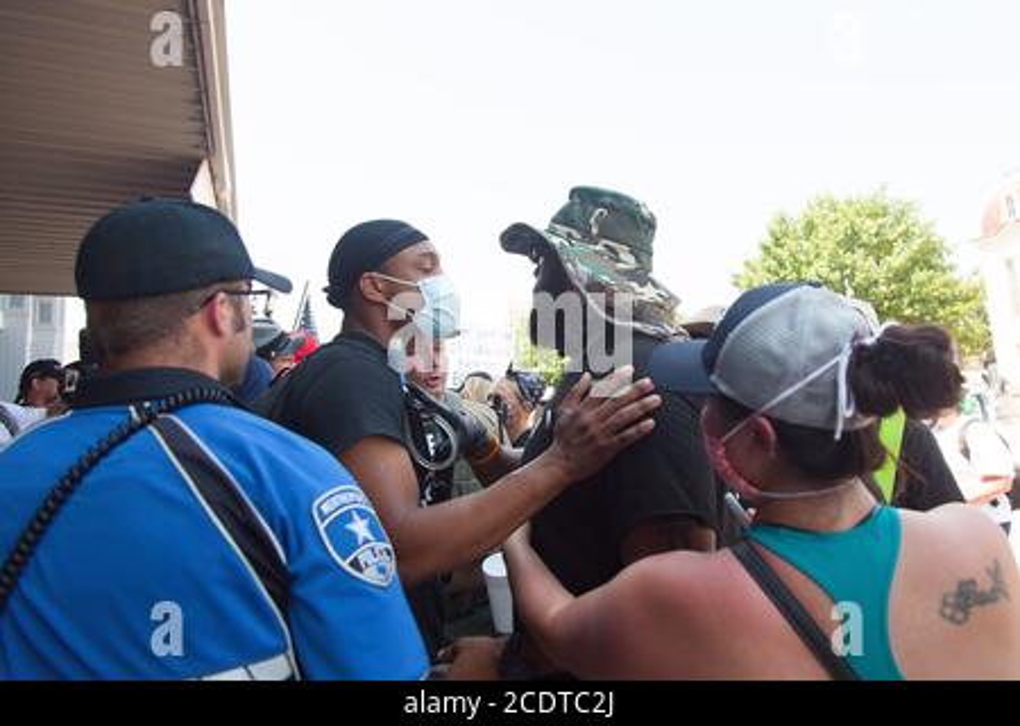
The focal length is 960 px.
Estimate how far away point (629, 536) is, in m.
1.218
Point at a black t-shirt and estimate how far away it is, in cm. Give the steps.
Position in the image: (352, 416)
Opposite edges: (320, 348), (445, 640)
Apparent span = sqrt((445 - 320)^2 + (640 - 348)^2) = 318 px
True span ≈ 45.3 cm
Distance from the camera = focal length * true span / apparent span = 960 * 45.3 / 318 = 136.8 cm
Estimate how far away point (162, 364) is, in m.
1.098
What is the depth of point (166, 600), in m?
0.977
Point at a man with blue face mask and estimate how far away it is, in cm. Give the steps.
Position in the image: (386, 407)
Opposite edges: (332, 257), (495, 665)
Apparent span = sqrt((495 - 332)^2 + (665 - 257)^2) = 439 px
True span ≈ 61.8 cm
Distance from the camera = focal length * true span / apparent span = 960 * 61.8 / 439 = 135.1 cm
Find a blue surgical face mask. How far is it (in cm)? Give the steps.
Position in the image: (434, 305)
Opposite edges: (381, 273), (459, 332)
Apparent span = sqrt((459 - 381)^2 + (332 - 273)^2) = 98 px
True span ≈ 16.8 cm
Distance from the camera = focal length * true span / apparent span = 960 * 16.8 / 98 = 164.6 cm
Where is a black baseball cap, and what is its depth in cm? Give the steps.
Position in the image: (164, 252)
Opposite edges: (78, 255), (289, 280)
Apparent span = sqrt((289 - 78)^2 + (280 - 255)^2) = 212 px
True span ≈ 24.6 cm
Distance from the camera = focal length * true span / apparent span = 960 * 24.6 / 212 = 111.4 cm
